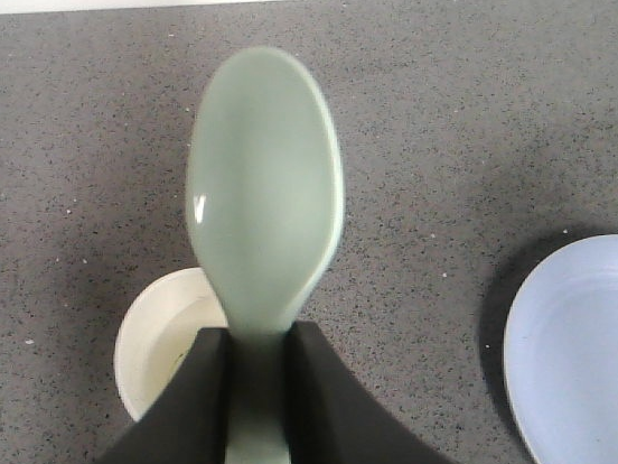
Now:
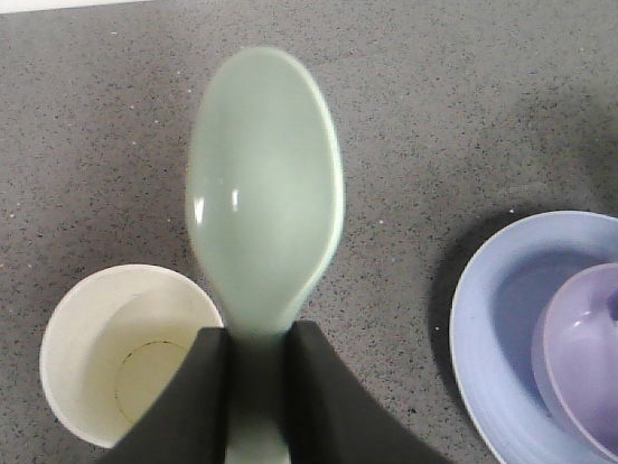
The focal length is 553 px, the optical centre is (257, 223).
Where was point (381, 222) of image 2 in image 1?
[433, 236]
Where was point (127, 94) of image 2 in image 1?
[182, 96]
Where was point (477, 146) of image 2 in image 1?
[531, 164]
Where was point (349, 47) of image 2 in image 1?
[404, 59]
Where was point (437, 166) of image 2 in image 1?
[490, 182]
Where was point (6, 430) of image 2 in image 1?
[58, 423]
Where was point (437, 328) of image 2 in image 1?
[487, 346]
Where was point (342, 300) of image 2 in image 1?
[391, 313]
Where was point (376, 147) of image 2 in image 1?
[429, 160]
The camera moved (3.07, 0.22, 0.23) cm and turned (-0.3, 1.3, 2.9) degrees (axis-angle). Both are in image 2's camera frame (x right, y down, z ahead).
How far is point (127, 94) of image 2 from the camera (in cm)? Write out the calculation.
Same point in image 1: (182, 96)
Lens distortion: small
Without the rotation = (182, 96) rotated by (0.3, -1.3, -2.9) degrees = (163, 97)
Shift in x = 163 - 127 = 36 px
Pixels from centre = 163 - 257 = -94 px
Depth = (focal length × move right - pixels from centre × move ahead) / shift = (553 × 3.07 - (-94) × 0.23) / 36 = (1697.71 - (-21.62)) / 36 = 1719.33 / 36 = 47.8 cm
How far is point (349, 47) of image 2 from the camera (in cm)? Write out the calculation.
Same point in image 1: (404, 59)
Lens distortion: small
Without the rotation = (404, 59) rotated by (0.3, -1.3, -2.9) degrees = (382, 50)
Shift in x = 382 - 349 = 33 px
Pixels from centre = 382 - 257 = 125 px
Depth = (focal length × move right - pixels from centre × move ahead) / shift = (553 × 3.07 - 125 × 0.23) / 33 = (1697.71 - 28.75) / 33 = 1668.96 / 33 = 50.6 cm
